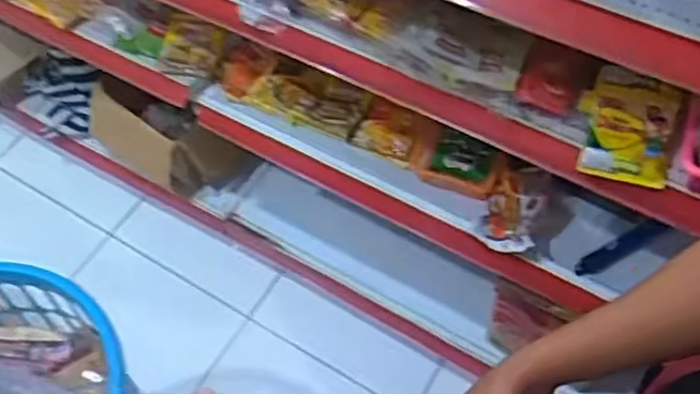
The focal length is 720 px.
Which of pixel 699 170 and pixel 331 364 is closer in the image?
pixel 699 170

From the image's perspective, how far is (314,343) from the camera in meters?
1.51

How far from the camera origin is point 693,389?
548 mm

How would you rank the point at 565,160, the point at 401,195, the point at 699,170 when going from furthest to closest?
the point at 401,195, the point at 565,160, the point at 699,170

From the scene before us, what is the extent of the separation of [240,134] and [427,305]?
0.50m

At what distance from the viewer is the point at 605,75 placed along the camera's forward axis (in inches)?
31.42

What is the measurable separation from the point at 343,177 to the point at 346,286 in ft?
1.30

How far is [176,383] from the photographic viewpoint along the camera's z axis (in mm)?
1483

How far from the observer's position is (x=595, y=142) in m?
0.79

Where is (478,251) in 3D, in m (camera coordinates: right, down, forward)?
(0.197, 0.083, 1.101)

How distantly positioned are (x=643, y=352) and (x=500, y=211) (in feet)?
1.79

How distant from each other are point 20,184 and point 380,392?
1039mm

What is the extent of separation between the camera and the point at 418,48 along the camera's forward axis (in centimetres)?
84.8

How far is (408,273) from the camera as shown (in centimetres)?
146.4

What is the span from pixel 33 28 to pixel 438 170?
0.85 meters

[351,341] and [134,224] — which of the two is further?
[134,224]

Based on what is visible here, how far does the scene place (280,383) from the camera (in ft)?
4.91

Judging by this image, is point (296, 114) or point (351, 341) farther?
point (351, 341)

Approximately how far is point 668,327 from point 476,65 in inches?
15.94

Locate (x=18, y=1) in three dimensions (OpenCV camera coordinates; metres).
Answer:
(-0.628, -0.372, 1.391)

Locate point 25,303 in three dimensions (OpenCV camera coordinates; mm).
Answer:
(-500, 164, 1143)

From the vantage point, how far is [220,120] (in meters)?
1.27

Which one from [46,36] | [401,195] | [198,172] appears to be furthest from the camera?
[198,172]
